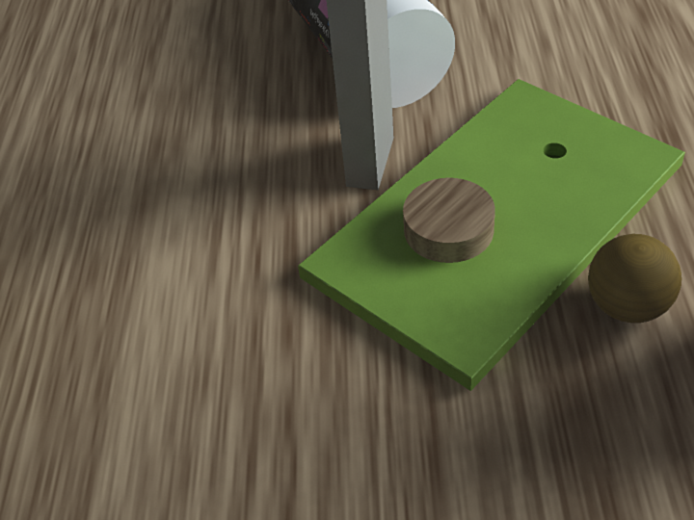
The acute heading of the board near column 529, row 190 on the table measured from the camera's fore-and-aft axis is 47 degrees.
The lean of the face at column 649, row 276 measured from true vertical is 52 degrees.
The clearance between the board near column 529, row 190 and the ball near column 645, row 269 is 0.01 metres.
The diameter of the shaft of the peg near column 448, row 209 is 0.04 metres.
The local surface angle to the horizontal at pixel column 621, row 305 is 84 degrees.
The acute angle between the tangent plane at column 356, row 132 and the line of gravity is 0 degrees.
